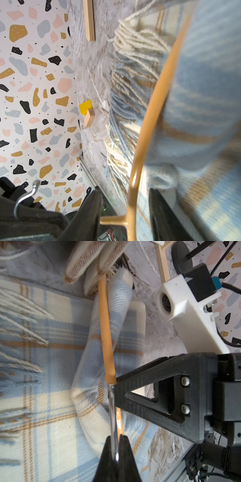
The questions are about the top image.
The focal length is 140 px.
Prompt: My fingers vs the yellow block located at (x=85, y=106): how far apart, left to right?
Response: From here, 0.126 meters to the left.

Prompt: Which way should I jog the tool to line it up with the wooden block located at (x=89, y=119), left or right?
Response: Going by the photo, left.

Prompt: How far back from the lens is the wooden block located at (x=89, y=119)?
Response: Looks like 0.415 meters.

